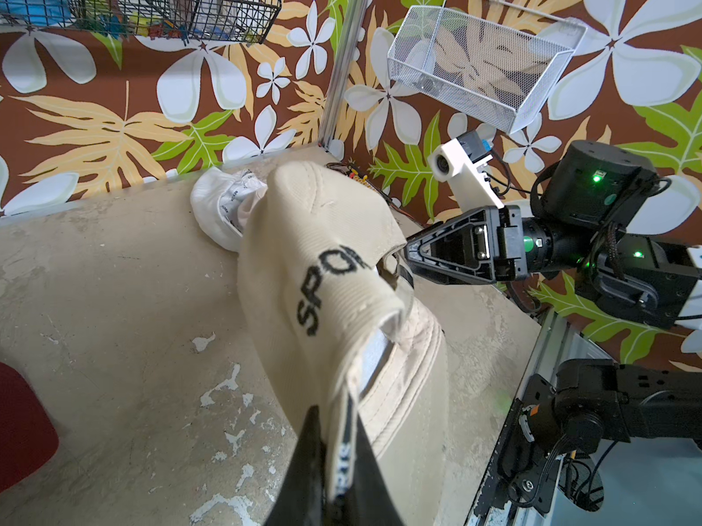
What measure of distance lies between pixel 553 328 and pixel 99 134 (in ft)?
3.083

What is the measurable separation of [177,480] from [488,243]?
38.6 centimetres

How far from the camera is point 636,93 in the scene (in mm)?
479

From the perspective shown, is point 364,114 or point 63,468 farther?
point 364,114

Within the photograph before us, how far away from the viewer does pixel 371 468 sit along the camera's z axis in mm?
70

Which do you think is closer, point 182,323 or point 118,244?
point 182,323

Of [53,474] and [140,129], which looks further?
[140,129]

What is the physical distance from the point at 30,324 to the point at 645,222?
930 mm

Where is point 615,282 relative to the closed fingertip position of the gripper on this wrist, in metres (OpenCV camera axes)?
(0.250, -0.033, 0.193)

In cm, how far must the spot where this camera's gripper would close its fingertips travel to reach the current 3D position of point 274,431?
31.7

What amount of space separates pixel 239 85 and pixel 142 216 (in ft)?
1.060

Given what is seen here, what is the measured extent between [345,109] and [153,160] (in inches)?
20.44

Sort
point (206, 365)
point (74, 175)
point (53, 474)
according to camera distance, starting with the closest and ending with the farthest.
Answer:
1. point (53, 474)
2. point (206, 365)
3. point (74, 175)

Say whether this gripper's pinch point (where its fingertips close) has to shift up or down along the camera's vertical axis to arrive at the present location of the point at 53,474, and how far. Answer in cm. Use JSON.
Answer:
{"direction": "down", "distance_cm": 14.6}

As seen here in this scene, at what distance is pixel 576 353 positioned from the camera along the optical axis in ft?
2.056

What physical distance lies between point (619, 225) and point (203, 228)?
53.7 cm

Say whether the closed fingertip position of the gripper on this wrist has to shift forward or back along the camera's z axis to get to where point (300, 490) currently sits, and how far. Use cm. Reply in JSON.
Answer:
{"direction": "back", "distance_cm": 3.3}

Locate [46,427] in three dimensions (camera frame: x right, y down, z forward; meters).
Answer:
(-0.315, 0.159, 0.289)

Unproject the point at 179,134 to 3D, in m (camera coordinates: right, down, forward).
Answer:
(-0.348, -0.243, 0.573)

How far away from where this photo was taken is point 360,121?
2.708 feet

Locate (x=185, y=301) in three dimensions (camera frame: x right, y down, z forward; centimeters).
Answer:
(-24.8, 5.4, 42.8)

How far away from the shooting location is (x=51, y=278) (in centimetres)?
38.6

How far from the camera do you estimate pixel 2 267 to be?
14.74 inches

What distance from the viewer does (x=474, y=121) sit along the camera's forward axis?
0.640 metres

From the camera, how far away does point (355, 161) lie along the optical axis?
35.15 inches

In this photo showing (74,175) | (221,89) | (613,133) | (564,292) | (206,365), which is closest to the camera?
(206,365)

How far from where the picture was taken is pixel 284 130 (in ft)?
2.563
